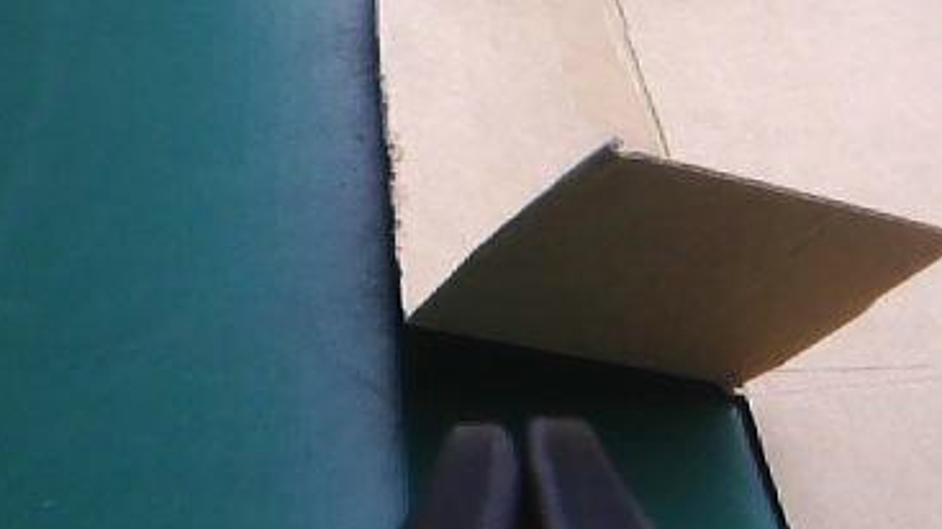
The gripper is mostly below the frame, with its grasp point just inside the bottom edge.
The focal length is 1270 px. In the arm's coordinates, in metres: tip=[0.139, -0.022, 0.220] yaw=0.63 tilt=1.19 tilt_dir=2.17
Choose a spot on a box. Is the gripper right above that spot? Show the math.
Box: at (933, 145)
Spot straight below the gripper: below the image
Offset right in the image ≈ 0.148 m
Offset up in the image ≈ 0.244 m
Image right, in the arm's axes = (cos(yaw), sin(yaw)) = (cos(0.63), sin(0.63)) = (0.808, 0.589)
Image up, in the arm's axes = (-sin(yaw), cos(yaw)) = (-0.589, 0.808)
Move = offset right × image right + offset up × image up = 0.148 × (0.808, 0.589) + 0.244 × (-0.589, 0.808) = (-0.024, 0.284) m
Goal = tip + move = (0.139, -0.022) + (-0.024, 0.284) = (0.115, 0.262) m
Distance to move = √((-0.024)² + 0.284²) = 0.285 m
Lined up (within 0.02 m)? 0.285 ≥ 0.02, so no
